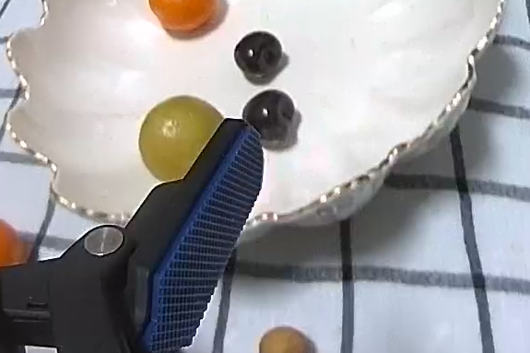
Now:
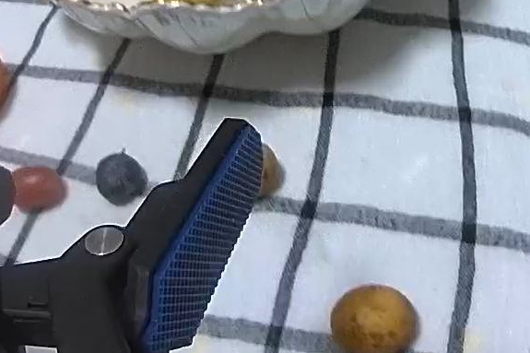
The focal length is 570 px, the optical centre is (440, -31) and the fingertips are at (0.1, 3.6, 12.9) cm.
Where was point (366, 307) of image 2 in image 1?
out of view
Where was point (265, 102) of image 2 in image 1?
[288, 279]
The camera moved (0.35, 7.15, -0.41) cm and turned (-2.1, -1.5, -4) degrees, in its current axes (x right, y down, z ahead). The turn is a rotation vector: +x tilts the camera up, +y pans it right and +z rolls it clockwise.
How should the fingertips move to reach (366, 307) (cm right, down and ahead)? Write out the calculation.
Match in image 1: out of view, so can't triangulate
Depth by eye ≈ 15.7 cm
Right of the camera ≈ -2.3 cm
Down from the camera ≈ 10.7 cm
Offset = (right, down, depth) - fingertips = (-2.3, 10.7, 15.7) - (0.1, 3.6, 12.9) = (-2.4, 7.1, 2.8) cm
Is that point where the fingertips would close? no
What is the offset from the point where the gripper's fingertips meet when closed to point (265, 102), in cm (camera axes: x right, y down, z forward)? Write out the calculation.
Match in image 1: (288, 279)
Lens distortion: too large to triangulate
Depth by eye ≈ 24.3 cm
Right of the camera ≈ -7.8 cm
Down from the camera ≈ 6.0 cm
Offset = (right, down, depth) - fingertips = (-7.8, 6.0, 24.3) - (0.1, 3.6, 12.9) = (-7.9, 2.4, 11.4) cm
Is that point where the fingertips would close? no
